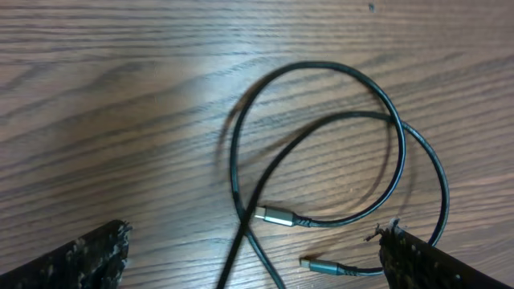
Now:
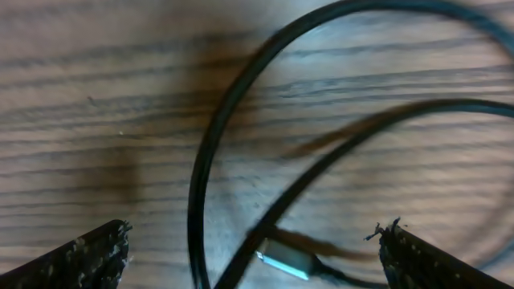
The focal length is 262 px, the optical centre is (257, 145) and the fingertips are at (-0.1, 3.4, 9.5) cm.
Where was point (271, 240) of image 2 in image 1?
[267, 208]
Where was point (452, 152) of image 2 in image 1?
[350, 140]
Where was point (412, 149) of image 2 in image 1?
[330, 142]
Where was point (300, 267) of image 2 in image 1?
[287, 219]
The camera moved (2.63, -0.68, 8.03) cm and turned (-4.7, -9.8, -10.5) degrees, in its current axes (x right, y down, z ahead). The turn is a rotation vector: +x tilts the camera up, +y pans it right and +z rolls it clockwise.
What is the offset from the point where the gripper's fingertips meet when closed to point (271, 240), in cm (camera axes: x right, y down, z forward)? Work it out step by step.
Match in image 1: (267, 208)
Lens distortion: small
With the camera's turn undone = (267, 208) rotated by (4.7, 9.8, 10.5) degrees = (302, 191)
Shift in y = 191 - 240 = -49 px
Pixels from centre = 191 - 145 = 46 px
Depth = (focal length * move down - pixels from centre * move ahead) / shift = (262 * (-0.68) - 46 * 8.03) / (-49) = (-178.16 - 369.38) / (-49) = -547.54 / (-49) = 11.2 cm
Right of the camera = (x - centre x) * depth / focal length = (271 - 257) * 11.2 / 262 = 0.6 cm
Down from the camera = (y - centre y) * depth / focal length = (240 - 145) * 11.2 / 262 = 4.1 cm
Offset = (right, down, depth) - fingertips = (0.6, 4.1, 11.2) - (-0.1, 3.4, 9.5) = (0.7, 0.7, 1.7) cm
Between the fingers? maybe
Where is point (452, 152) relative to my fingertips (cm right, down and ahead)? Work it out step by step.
Match in image 1: (350, 140)
Lens distortion: small
With the camera's turn undone = (350, 140) rotated by (4.7, 9.8, 10.5) degrees = (406, 140)
Shift in x = 406 - 452 = -46 px
Pixels from centre = 406 - 257 = 149 px
Depth = (focal length * move right - pixels from centre * move ahead) / shift = (262 * 2.63 - 149 * 8.03) / (-46) = (689.06 - 1196.47) / (-46) = -507.41 / (-46) = 11.0 cm
Right of the camera = (x - centre x) * depth / focal length = (452 - 257) * 11.0 / 262 = 8.2 cm
Down from the camera = (y - centre y) * depth / focal length = (152 - 145) * 11.0 / 262 = 0.3 cm
Offset = (right, down, depth) - fingertips = (8.2, 0.3, 11.0) - (-0.1, 3.4, 9.5) = (8.3, -3.1, 1.5) cm
Between the fingers? no
